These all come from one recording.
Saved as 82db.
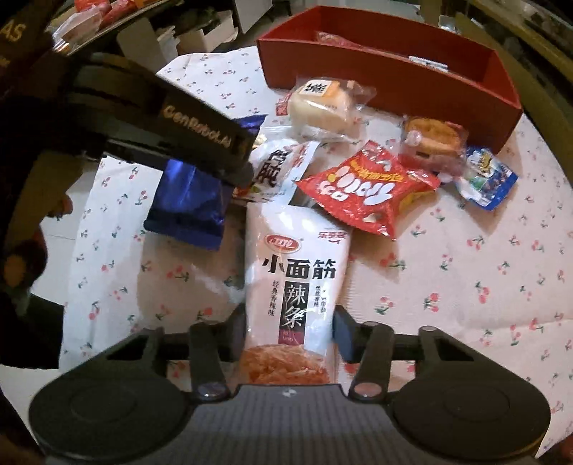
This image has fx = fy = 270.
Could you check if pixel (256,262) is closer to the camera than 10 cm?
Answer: No
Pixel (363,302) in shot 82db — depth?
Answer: 16.7 cm
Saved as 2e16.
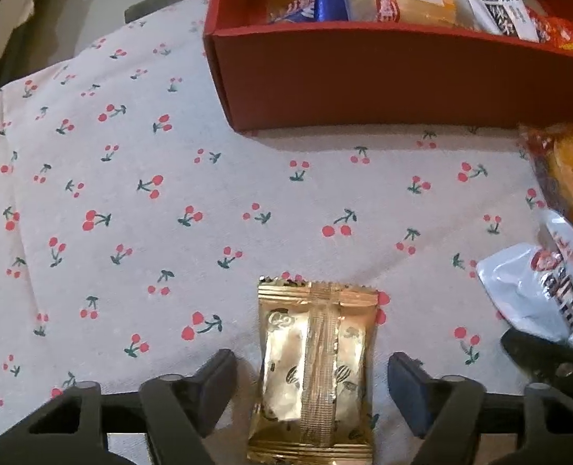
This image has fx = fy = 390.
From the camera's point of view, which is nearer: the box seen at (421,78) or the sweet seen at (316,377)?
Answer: The sweet
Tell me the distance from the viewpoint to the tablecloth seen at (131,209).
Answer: 19.2 cm
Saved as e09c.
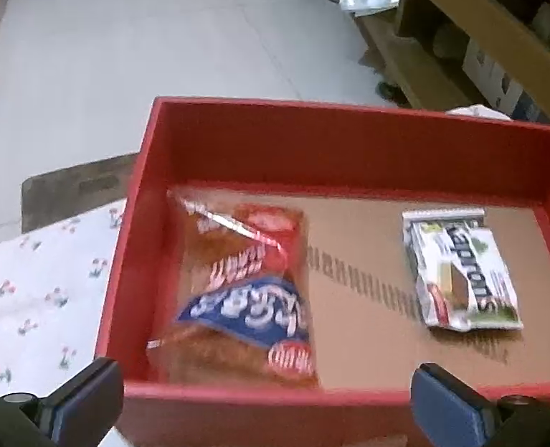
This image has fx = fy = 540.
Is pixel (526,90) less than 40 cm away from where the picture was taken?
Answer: No
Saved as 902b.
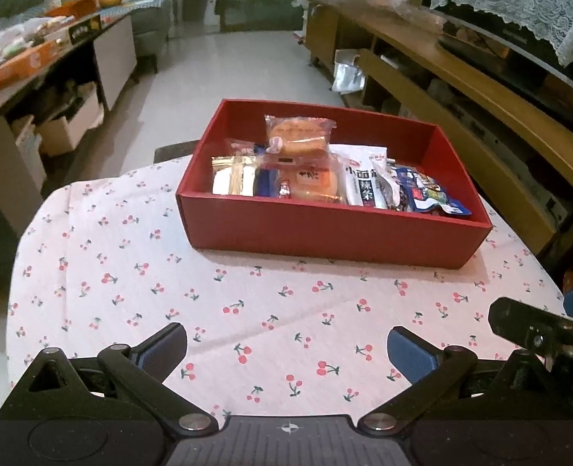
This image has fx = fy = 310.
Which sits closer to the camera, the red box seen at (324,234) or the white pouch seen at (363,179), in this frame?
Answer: The red box
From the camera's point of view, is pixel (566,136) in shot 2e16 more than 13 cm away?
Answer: Yes
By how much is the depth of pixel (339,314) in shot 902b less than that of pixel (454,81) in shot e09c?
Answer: 50.1 cm
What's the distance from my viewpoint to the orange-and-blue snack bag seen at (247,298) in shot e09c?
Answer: 26.2 cm
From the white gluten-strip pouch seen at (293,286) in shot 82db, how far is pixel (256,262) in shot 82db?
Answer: 2.5 cm
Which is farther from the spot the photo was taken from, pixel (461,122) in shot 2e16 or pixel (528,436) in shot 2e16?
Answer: Pixel (461,122) in shot 2e16
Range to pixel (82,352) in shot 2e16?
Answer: 16.3 cm
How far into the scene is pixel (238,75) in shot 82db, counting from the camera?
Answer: 30.5 cm
